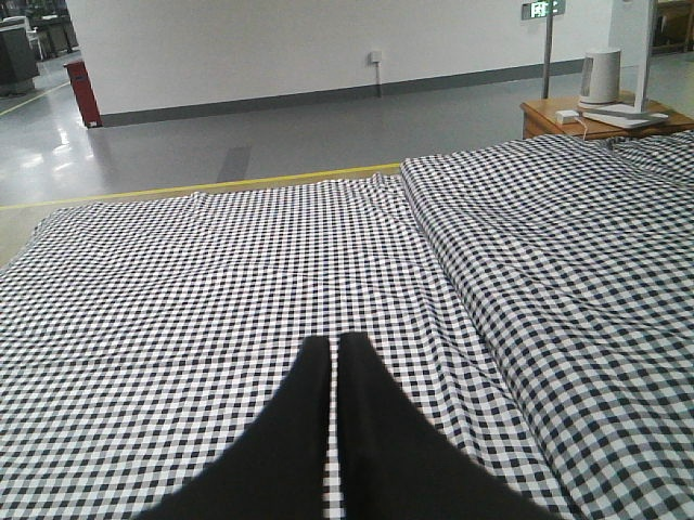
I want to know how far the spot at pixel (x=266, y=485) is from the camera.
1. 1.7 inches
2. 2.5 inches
2

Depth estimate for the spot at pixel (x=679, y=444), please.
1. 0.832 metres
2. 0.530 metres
2

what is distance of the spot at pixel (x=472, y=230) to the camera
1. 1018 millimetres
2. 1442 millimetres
1

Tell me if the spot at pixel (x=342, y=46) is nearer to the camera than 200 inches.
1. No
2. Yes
2

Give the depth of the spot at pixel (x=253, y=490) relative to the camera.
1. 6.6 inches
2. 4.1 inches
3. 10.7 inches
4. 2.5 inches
4

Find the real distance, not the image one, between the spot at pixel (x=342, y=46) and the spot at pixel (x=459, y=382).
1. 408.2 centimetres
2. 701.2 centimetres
1

